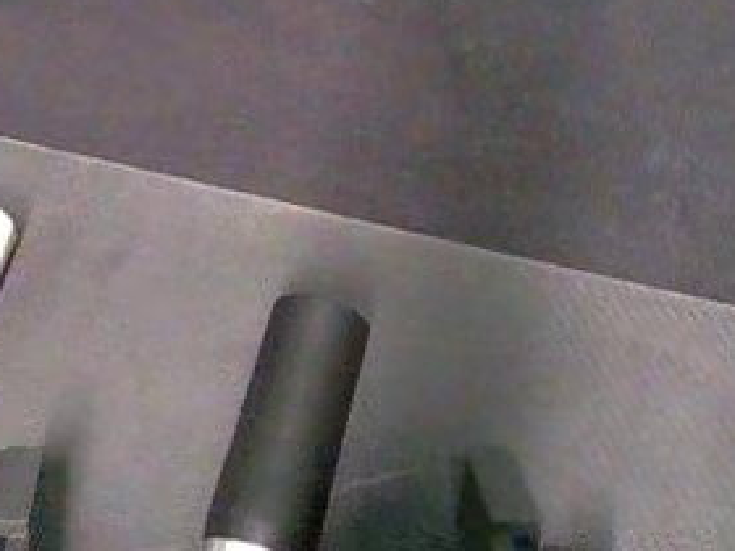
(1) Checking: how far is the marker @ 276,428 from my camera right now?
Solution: approx. 184 millimetres
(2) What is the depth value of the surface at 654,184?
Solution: approx. 225 millimetres
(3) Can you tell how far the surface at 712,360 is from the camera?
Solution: approx. 207 millimetres
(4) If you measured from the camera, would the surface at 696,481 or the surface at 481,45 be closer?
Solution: the surface at 696,481
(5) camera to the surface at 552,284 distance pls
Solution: approx. 213 millimetres
